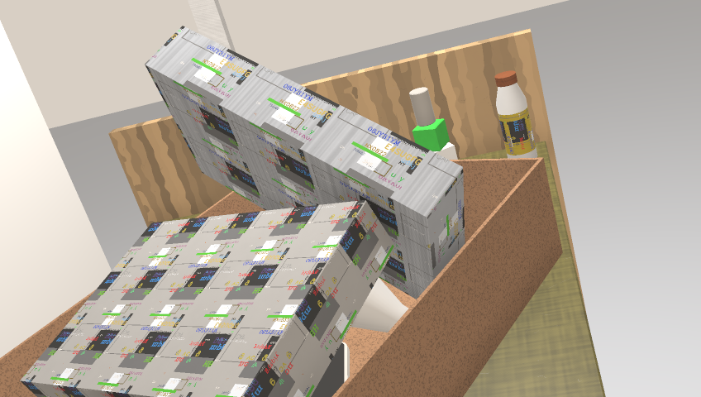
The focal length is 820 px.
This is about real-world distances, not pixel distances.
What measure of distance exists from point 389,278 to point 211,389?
0.281m

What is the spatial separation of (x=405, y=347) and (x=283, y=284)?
0.377 feet

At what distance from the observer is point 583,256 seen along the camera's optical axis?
2284 millimetres

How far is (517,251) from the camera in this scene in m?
0.845

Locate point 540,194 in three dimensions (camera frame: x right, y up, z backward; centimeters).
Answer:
(20.5, 0.4, -88.9)

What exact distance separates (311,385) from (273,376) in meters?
0.041

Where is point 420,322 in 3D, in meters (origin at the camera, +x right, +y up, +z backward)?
(0.059, -0.105, -0.696)

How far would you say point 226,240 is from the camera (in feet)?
2.508

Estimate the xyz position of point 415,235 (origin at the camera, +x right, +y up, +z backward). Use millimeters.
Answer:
(55, -31, -703)

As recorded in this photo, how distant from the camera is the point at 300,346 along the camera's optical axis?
0.617 m

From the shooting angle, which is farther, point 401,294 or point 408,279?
point 401,294

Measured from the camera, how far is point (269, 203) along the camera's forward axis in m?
0.885

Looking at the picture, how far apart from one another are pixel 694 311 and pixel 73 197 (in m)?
1.407

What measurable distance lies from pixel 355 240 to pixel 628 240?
1797 millimetres

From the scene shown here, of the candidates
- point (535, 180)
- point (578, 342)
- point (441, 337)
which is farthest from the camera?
point (535, 180)

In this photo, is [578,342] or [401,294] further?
[401,294]

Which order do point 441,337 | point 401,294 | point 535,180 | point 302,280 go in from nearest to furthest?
point 302,280, point 441,337, point 535,180, point 401,294

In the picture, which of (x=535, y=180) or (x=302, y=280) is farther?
(x=535, y=180)

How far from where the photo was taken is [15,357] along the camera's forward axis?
0.828m

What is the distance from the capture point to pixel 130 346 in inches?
27.67

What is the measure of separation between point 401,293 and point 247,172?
0.239m

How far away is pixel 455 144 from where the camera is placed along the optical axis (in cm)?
128.3

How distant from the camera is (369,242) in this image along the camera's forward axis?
2.263 ft
